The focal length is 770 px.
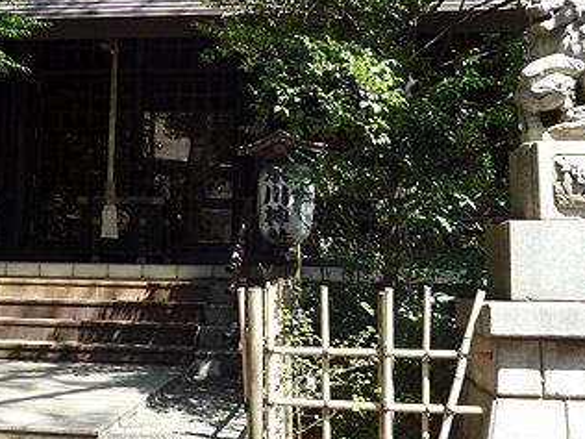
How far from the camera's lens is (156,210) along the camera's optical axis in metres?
9.04

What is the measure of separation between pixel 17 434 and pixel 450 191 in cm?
331

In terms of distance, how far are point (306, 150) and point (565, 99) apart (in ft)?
9.28

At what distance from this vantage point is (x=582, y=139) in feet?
14.9

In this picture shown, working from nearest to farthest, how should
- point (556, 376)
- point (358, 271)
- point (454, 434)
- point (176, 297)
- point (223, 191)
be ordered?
point (556, 376) → point (454, 434) → point (358, 271) → point (176, 297) → point (223, 191)

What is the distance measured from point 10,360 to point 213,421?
3.01 m

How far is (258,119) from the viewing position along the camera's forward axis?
245 inches

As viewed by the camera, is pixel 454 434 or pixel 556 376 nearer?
pixel 556 376

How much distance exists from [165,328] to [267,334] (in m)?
2.98

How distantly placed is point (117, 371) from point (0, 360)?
4.34 ft

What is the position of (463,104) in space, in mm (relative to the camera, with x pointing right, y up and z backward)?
(1248, 855, -5816)

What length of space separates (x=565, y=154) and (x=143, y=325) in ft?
14.2

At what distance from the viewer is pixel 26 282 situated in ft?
26.3

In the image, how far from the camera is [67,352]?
23.5 ft

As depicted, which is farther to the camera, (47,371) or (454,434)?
(47,371)

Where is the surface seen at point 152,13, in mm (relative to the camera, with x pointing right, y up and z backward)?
(-1525, 2247, -8149)

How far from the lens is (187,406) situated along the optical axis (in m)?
5.38

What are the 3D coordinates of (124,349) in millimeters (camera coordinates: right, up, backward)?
(-1553, -1194, -7076)

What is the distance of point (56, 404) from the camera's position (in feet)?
16.8

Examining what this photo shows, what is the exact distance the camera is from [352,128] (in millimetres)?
5623

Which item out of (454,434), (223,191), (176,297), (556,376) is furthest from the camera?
(223,191)

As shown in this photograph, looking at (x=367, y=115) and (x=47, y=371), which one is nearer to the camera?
(x=367, y=115)

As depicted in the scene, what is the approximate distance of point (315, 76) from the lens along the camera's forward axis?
534 cm
